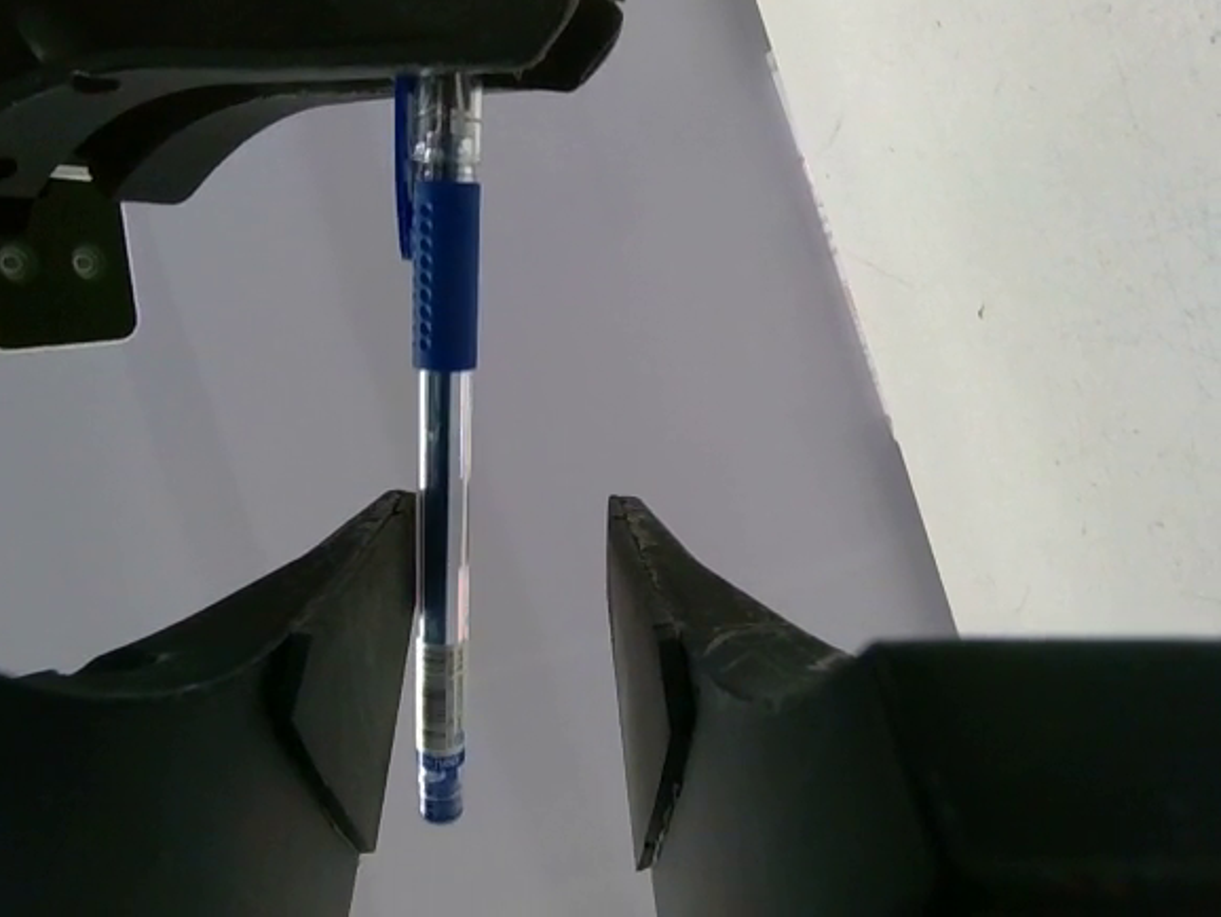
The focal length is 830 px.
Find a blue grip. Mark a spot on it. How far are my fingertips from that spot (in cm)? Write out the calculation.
Where the fingertips would meet: pixel (509, 511), depth ≈ 14.9 cm
Blue grip: pixel (444, 218), depth ≈ 12.1 cm
Ahead = object depth − fingertip depth = 12.1 − 14.9 = -2.8 cm
Right of the fingertips ≈ -0.9 cm
Down from the fingertips ≈ -4.6 cm
Straight-line distance = √(ahead² + right² + down²) = √((-2.8)² + (-0.9)² + (-4.6)²) = 5.5 cm
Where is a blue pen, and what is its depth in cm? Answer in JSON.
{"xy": [436, 104], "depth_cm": 11.9}
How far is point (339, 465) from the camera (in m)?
0.659
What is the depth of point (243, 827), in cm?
6.6
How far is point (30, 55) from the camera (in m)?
0.134
